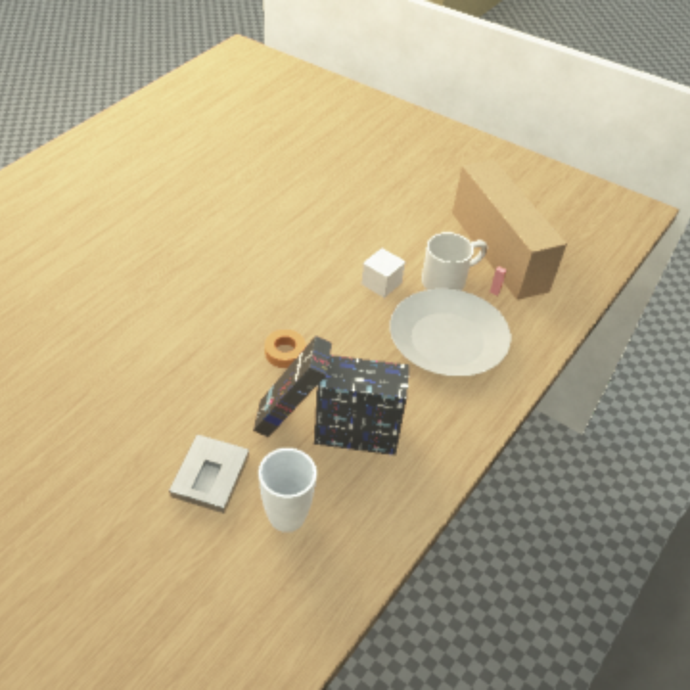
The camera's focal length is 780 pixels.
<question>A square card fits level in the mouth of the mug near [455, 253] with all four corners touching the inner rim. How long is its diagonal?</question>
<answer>6.6 centimeters</answer>
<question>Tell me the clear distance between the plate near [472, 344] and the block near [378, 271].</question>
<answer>3.6 centimeters</answer>
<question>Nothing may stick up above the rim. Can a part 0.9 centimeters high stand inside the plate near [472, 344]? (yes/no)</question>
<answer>yes</answer>
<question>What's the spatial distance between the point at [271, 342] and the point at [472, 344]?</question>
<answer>29.9 centimeters</answer>
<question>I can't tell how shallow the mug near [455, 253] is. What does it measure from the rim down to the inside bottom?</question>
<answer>6.1 centimeters</answer>
